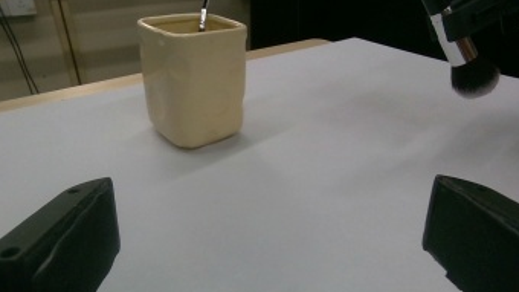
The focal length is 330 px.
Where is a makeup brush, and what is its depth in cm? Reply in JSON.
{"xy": [203, 11], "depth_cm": 33.0}
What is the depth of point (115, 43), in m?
1.475
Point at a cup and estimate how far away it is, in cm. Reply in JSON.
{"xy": [194, 61], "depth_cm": 27.2}
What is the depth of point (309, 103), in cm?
42.6
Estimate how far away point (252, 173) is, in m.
0.297
